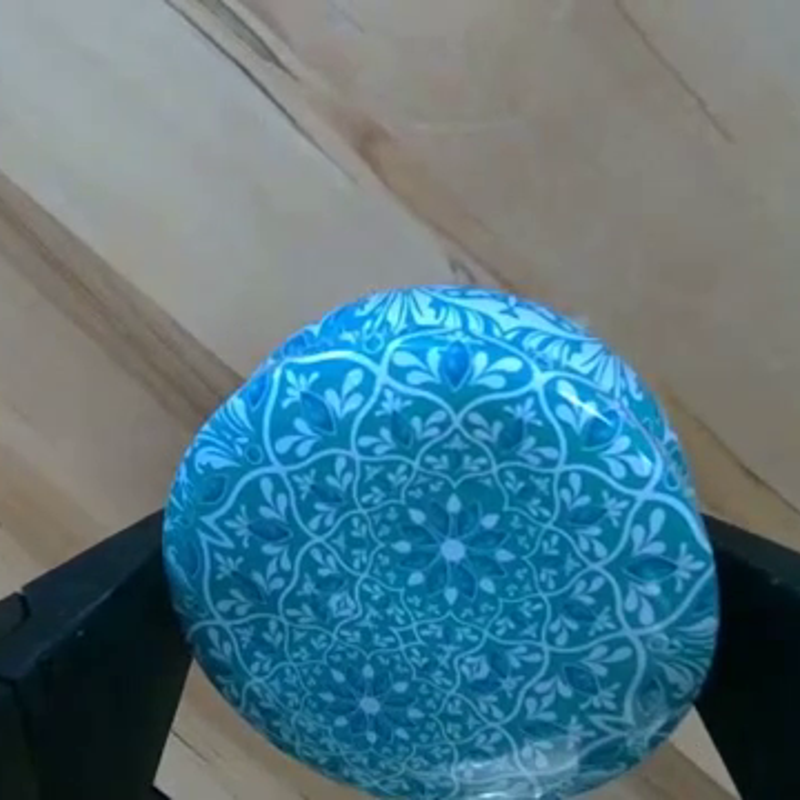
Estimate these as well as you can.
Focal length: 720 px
**State the lateral offset of the blue patterned round tin at <438, 554> with respect to the gripper tips. I need it in mm.**
left by 3

